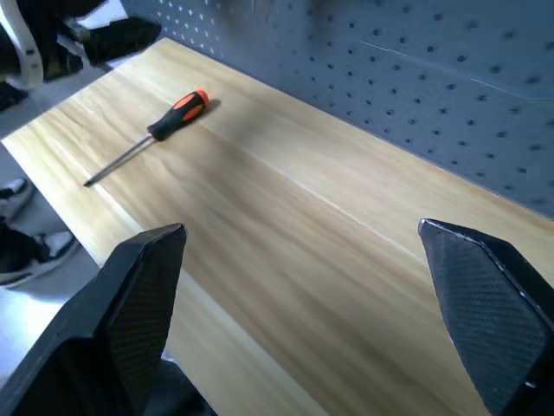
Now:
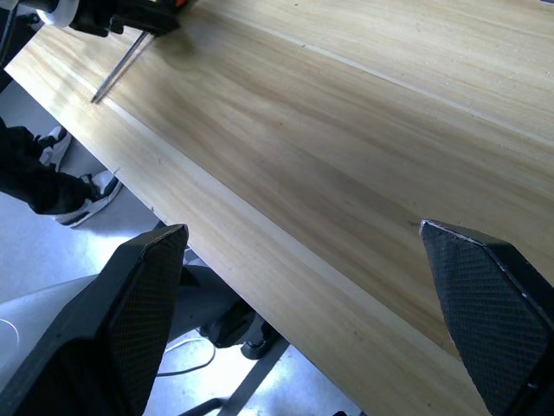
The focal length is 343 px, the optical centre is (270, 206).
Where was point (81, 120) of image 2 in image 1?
[70, 202]
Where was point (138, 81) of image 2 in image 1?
[135, 178]
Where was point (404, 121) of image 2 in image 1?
[366, 259]
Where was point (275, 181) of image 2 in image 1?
[253, 295]
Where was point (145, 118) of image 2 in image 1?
[137, 214]
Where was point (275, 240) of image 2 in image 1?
[247, 352]
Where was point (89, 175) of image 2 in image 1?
[42, 235]
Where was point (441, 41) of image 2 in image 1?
[397, 196]
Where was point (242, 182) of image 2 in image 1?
[222, 291]
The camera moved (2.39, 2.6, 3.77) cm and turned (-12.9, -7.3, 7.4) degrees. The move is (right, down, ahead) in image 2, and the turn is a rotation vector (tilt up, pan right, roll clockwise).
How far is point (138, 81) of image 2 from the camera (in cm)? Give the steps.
In image 1: (135, 178)
Lens distortion: small
With the camera's turn undone = (135, 178) rotated by (12.9, 7.3, -7.4) degrees = (172, 116)
Parallax in y = 116 - 81 = 35 px
Pixels from centre = 116 - 206 = -90 px
Depth = (focal length × move down - pixels from centre × move ahead) / parallax = (343 × 2.6 - (-90) × 3.77) / 35 = (891.8 - (-339.3)) / 35 = 1231.1 / 35 = 35.2 cm
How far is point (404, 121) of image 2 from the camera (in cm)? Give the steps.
In image 1: (366, 259)
Lens distortion: small
With the camera's turn undone = (366, 259) rotated by (12.9, 7.3, -7.4) degrees = (416, 166)
Parallax in y = 166 - 121 = 45 px
Pixels from centre = 166 - 206 = -40 px
Depth = (focal length × move down - pixels from centre × move ahead) / parallax = (343 × 2.6 - (-40) × 3.77) / 45 = (891.8 - (-150.8)) / 45 = 1042.6 / 45 = 23.2 cm
